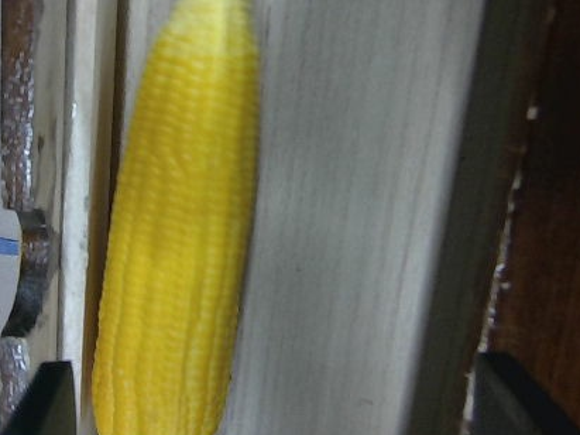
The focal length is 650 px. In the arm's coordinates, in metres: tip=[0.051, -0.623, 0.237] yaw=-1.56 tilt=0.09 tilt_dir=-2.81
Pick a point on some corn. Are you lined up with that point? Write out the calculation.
Corn: pixel (181, 218)
Where the gripper would land: (253, 288)
Offset right in the image ~ -0.022 m
Offset up in the image ~ 0.030 m
Image right, in the arm's axes = (cos(yaw), sin(yaw)) = (cos(-1.56), sin(-1.56)) = (0.011, -1.000)
Image up, in the arm's axes = (-sin(yaw), cos(yaw)) = (1.000, 0.011)
Move = offset right * image right + offset up * image up = -0.022 * (0.011, -1.000) + 0.030 * (1.000, 0.011) = (0.030, 0.022) m
Target = tip + move = (0.051, -0.623) + (0.030, 0.022) = (0.081, -0.601) m
Length of the move = sqrt(0.030**2 + 0.022**2) = 0.037 m
Lined up (within 0.02 m)? 0.037 >= 0.02, so no
